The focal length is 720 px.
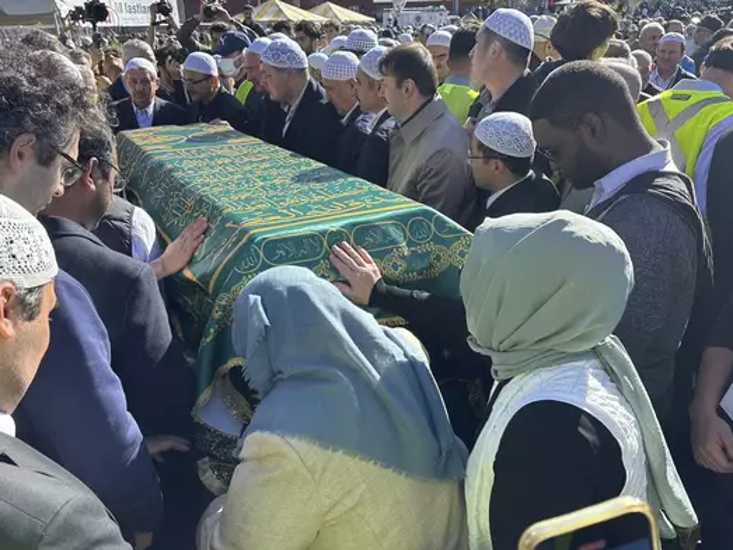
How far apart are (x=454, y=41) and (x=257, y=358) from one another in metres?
4.38

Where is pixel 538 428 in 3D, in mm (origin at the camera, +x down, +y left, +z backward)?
(289, -324, -1356)

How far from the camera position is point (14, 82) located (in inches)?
68.0

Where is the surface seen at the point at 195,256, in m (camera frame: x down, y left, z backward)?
(-0.06, 0.54, -2.24)

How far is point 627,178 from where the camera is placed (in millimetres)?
2178

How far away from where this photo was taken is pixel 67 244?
5.81 feet

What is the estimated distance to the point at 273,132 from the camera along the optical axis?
480cm

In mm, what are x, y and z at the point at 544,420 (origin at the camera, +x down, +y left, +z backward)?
(274, -336, -1361)

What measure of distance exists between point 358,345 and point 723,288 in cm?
210

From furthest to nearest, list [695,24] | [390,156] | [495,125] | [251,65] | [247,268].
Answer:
1. [695,24]
2. [251,65]
3. [390,156]
4. [495,125]
5. [247,268]

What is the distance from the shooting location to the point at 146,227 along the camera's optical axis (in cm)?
244

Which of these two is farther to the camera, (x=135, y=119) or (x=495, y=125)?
(x=135, y=119)

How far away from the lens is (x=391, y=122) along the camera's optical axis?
378 cm

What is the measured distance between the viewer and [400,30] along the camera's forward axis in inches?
754

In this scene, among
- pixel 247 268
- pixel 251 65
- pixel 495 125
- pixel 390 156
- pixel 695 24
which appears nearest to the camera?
pixel 247 268

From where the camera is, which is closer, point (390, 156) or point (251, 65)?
point (390, 156)

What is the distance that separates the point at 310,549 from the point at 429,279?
932mm

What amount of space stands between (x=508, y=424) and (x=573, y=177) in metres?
1.15

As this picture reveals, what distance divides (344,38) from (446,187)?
393cm

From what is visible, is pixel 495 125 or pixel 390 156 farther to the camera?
pixel 390 156

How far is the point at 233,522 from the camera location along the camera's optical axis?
1.51 meters

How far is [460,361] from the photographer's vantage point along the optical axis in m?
2.16

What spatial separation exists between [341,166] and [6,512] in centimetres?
326
